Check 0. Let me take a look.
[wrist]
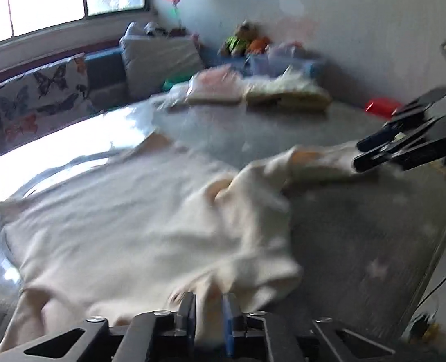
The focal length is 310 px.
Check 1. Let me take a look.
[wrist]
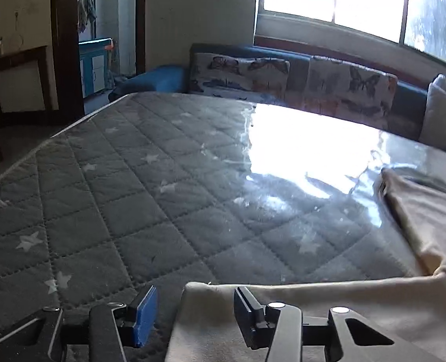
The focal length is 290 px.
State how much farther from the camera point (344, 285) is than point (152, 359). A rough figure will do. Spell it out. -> five centimetres
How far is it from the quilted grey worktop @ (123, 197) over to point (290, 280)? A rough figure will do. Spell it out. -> eighteen centimetres
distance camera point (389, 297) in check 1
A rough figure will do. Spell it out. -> eighteen centimetres
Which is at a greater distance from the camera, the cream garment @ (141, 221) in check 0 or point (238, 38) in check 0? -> point (238, 38) in check 0
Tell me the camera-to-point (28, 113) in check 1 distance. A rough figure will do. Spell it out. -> two hundred thirty-seven centimetres
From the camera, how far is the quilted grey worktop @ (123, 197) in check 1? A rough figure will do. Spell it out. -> twenty-eight centimetres
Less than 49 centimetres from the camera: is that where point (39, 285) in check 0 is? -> yes
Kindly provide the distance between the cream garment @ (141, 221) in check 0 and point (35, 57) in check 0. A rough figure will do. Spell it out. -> two hundred fifty centimetres
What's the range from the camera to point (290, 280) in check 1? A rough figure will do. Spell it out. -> twenty-one centimetres
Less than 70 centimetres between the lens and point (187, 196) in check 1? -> yes
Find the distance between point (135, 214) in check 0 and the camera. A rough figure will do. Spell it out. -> thirty-three centimetres
